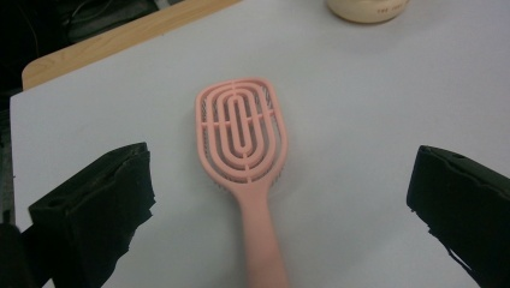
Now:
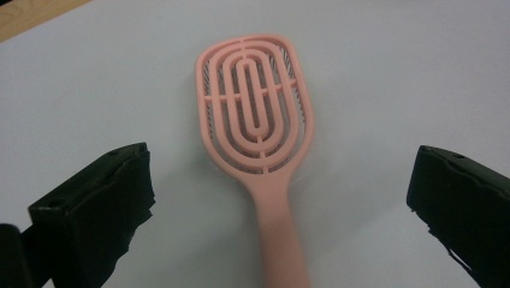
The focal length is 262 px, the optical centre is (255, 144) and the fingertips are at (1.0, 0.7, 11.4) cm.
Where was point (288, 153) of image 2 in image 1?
[267, 165]
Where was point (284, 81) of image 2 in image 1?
[265, 111]
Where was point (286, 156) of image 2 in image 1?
[267, 168]
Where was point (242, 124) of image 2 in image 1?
[231, 144]
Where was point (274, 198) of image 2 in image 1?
[256, 202]
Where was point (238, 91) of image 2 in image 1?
[228, 119]
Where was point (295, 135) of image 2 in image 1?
[273, 151]
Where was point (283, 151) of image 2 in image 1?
[263, 164]
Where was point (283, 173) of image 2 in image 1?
[263, 182]
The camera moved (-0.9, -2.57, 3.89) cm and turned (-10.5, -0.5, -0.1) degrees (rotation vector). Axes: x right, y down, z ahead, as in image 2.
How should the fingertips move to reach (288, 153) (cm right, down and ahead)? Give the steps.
Match in image 1: (267, 165)
Lens distortion: small
With the camera's turn undone = (267, 165) rotated by (10.5, 0.5, 0.1) degrees = (269, 117)
Disparity in y = 117 − 153 = -36 px
Pixels from centre = 117 − 144 = -27 px
Depth = (focal length × move down − pixels from centre × move ahead) / disparity = (262 × (-2.57) − (-27) × 3.89) / (-36) = (-673.34 − (-105.03)) / (-36) = -568.31 / (-36) = 15.8 cm
Right of the camera = (x − centre x) × depth / focal length = (288 − 255) × 15.8 / 262 = 2.0 cm
Down from the camera = (y − centre y) × depth / focal length = (153 − 144) × 15.8 / 262 = 0.5 cm
From the fingertips = (right, down, depth) − fingertips = (2.0, 0.5, 15.8) − (1.0, 0.7, 11.4) = (1.0, -0.2, 4.4) cm
Is that point where the fingertips would close? no
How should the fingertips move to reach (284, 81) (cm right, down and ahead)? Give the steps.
Match in image 1: (265, 111)
Lens distortion: small
With the camera's turn undone = (265, 111) rotated by (10.5, 0.5, 0.1) degrees = (268, 60)
Disparity in y = 60 − 81 = -21 px
Pixels from centre = 60 − 144 = -84 px
Depth = (focal length × move down − pixels from centre × move ahead) / disparity = (262 × (-2.57) − (-84) × 3.89) / (-21) = (-673.34 − (-326.76)) / (-21) = -346.58 / (-21) = 16.5 cm
Right of the camera = (x − centre x) × depth / focal length = (284 − 255) × 16.5 / 262 = 1.8 cm
Down from the camera = (y − centre y) × depth / focal length = (81 − 144) × 16.5 / 262 = -4.0 cm
From the fingertips = (right, down, depth) − fingertips = (1.8, -4.0, 16.5) − (1.0, 0.7, 11.4) = (0.8, -4.7, 5.1) cm
Is that point where the fingertips would close? no
